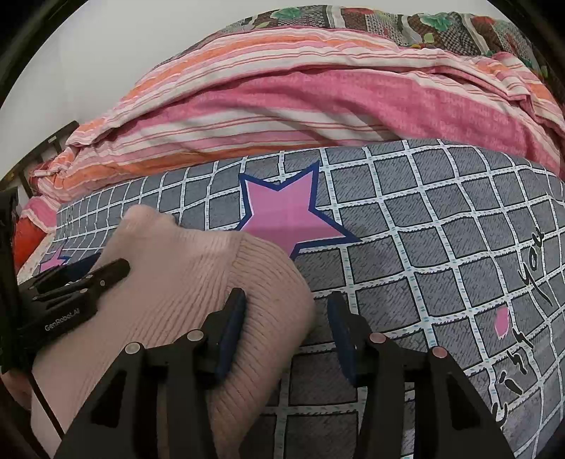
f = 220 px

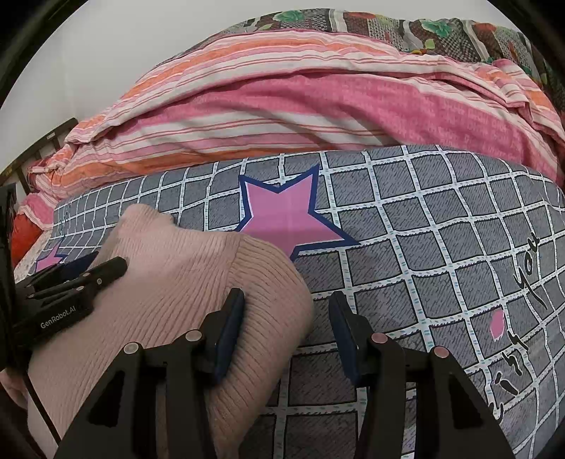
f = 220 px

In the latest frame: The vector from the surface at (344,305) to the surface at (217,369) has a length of 6.5 centimeters.
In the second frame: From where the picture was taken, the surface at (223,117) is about 22.9 centimeters away.
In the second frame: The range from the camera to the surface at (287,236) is 18.4 centimeters.
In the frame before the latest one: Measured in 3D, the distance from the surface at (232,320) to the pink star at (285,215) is 11.9 centimeters.
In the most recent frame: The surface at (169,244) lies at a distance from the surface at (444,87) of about 34.5 centimeters.
